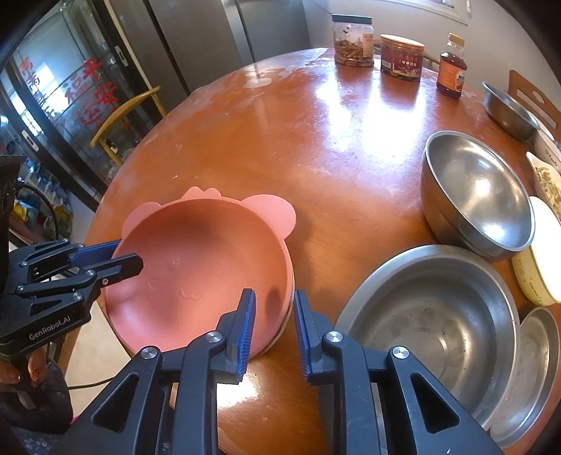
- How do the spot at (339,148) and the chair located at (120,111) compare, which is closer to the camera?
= spot at (339,148)
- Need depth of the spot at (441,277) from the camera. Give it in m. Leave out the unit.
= 0.107
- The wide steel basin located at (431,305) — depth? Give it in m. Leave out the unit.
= 0.118
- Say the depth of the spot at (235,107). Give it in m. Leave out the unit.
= 0.315
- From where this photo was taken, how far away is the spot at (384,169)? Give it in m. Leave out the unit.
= 0.195
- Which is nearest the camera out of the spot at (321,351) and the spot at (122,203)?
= spot at (321,351)
